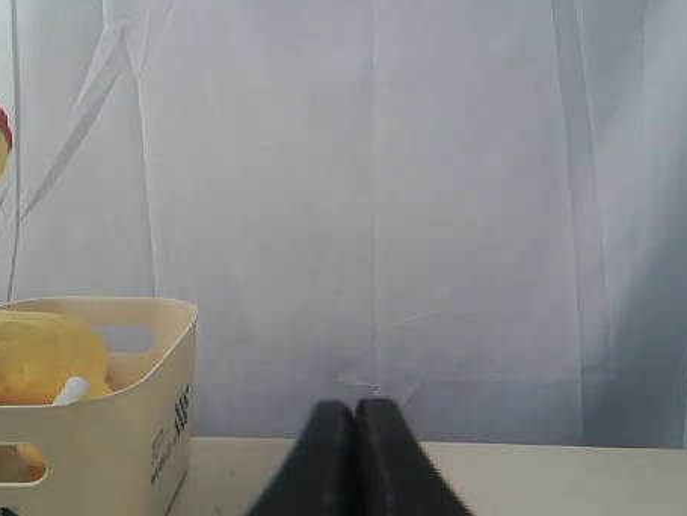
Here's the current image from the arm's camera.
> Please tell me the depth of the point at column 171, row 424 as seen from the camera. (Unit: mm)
Around 561 millimeters.
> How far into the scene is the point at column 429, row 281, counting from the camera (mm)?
Approximately 780 millimeters.
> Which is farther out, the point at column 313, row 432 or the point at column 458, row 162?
The point at column 458, row 162, I'd say.
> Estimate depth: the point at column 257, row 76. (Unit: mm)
Looks like 762 millimeters.
